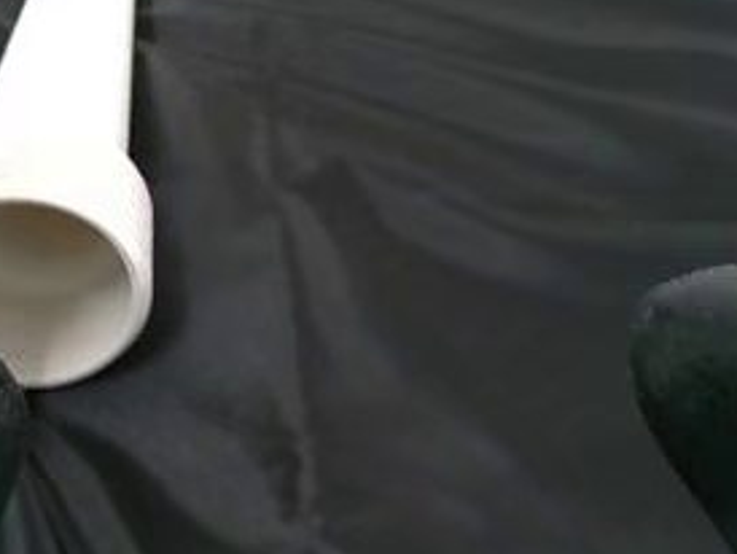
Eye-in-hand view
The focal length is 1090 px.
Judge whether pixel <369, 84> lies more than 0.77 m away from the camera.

no

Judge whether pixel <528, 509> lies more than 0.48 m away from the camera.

no

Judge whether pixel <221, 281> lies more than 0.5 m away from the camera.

no

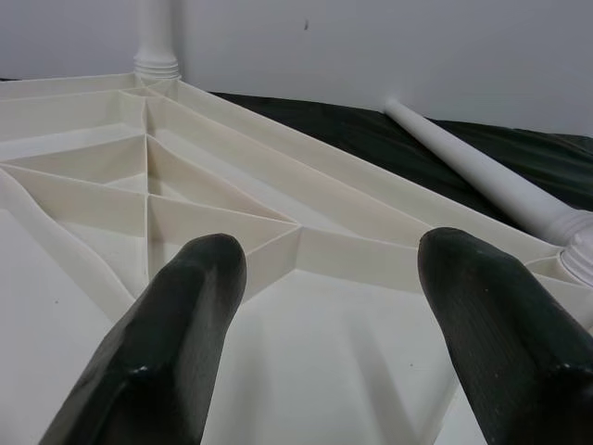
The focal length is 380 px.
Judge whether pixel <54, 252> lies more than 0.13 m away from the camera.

yes

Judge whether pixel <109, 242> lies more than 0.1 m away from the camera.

yes

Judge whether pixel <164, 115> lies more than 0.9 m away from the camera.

no

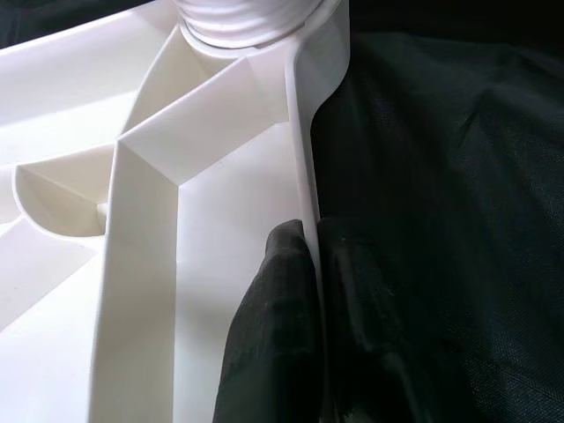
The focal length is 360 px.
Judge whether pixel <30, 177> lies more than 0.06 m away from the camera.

yes

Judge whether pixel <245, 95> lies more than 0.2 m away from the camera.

no

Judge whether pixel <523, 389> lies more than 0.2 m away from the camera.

no

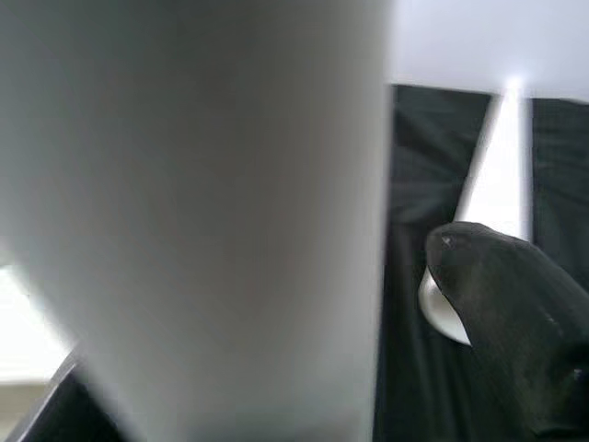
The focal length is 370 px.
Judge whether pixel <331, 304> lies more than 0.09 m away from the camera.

no

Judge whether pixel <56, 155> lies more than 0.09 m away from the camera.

no

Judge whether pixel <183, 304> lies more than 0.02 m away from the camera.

yes

